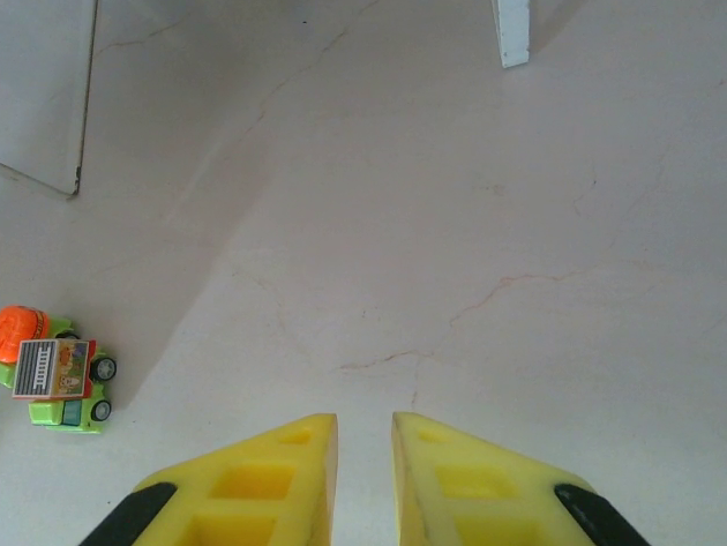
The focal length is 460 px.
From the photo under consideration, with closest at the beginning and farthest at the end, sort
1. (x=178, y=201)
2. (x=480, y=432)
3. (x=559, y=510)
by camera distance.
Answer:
(x=559, y=510)
(x=480, y=432)
(x=178, y=201)

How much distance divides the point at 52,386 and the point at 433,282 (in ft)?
0.621

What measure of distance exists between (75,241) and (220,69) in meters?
0.142

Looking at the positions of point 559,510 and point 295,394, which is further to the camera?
point 295,394

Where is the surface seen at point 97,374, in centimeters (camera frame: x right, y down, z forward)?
(-14.2, 5.4, 23.9)

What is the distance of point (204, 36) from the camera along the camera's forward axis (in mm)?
287

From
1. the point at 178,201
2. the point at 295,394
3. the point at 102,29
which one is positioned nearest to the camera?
the point at 295,394

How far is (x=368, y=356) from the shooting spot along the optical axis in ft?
0.673

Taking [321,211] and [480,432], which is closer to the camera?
[480,432]

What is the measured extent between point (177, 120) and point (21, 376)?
0.166 meters

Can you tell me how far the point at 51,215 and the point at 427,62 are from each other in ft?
0.848

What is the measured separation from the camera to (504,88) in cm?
21.2

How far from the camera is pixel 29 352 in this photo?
0.224 metres

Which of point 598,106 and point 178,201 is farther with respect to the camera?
point 178,201

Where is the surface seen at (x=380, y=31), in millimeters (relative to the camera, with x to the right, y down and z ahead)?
(9, -130, 243)

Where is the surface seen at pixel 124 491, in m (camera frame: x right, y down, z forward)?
(-0.124, 0.113, 0.232)

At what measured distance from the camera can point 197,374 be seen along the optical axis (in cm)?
23.3

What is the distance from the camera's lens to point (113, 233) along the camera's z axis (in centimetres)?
27.4

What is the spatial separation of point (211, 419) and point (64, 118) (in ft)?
0.803

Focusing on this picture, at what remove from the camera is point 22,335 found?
0.234m

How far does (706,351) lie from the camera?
6.48 inches

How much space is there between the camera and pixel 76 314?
0.884ft

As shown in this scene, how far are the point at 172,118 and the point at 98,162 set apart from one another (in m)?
0.061
